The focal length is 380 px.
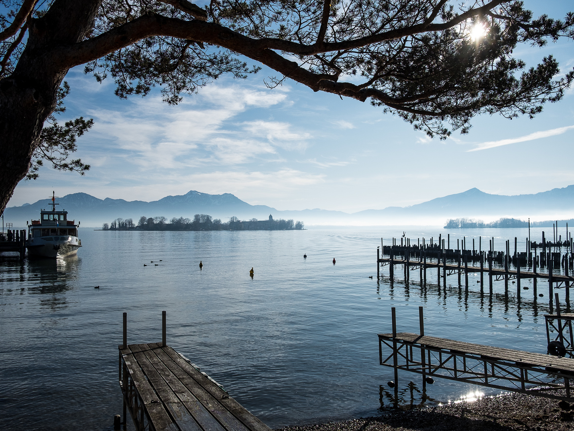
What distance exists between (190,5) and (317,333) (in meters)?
15.8

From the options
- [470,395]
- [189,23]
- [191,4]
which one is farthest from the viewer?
[470,395]

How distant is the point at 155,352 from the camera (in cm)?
865

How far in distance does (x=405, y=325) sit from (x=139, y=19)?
19289mm

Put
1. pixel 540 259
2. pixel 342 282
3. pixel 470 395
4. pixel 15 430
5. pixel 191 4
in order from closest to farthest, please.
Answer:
pixel 191 4 < pixel 15 430 < pixel 470 395 < pixel 342 282 < pixel 540 259

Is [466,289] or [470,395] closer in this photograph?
[470,395]

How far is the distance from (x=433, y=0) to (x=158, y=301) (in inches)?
1007

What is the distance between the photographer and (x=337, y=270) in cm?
4861

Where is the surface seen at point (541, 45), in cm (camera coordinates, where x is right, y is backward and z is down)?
(405, -614, -269)

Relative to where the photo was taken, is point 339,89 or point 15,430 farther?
point 15,430

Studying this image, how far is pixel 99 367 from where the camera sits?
44.1ft

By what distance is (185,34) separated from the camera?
4.72m

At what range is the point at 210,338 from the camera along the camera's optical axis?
1751cm

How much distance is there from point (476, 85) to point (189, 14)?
4.96 m

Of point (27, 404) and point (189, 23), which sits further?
point (27, 404)

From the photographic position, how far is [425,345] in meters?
10.5

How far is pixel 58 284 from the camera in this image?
34614 millimetres

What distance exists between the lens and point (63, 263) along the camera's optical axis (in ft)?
180

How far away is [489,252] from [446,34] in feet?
120

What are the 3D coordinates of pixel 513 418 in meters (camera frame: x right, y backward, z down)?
(5.49, -9.38, 4.94)

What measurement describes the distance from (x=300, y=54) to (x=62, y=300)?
28518mm

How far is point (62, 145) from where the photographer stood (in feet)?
26.8

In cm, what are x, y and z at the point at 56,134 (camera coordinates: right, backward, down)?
(-494, -801, -173)
